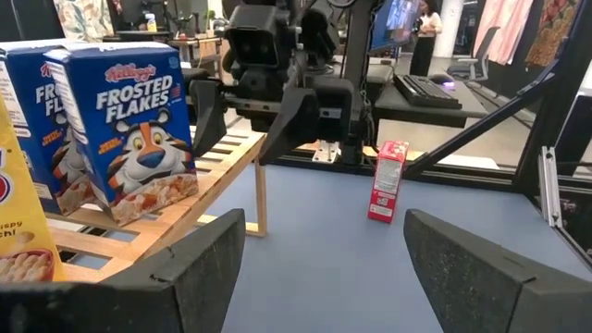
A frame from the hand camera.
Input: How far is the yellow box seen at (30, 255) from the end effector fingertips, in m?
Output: 0.152 metres.
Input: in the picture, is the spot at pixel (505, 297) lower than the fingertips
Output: Yes.
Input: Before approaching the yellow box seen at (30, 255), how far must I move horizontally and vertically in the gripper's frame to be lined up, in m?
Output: 0.145 metres to the left, then 0.036 metres down.
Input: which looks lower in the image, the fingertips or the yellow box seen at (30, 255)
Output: The yellow box seen at (30, 255).
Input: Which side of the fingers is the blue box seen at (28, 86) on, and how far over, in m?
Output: 0.187 metres to the left.
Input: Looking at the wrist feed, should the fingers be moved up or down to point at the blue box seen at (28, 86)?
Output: Up.
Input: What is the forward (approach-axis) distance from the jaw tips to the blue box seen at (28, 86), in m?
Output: 0.103 metres.
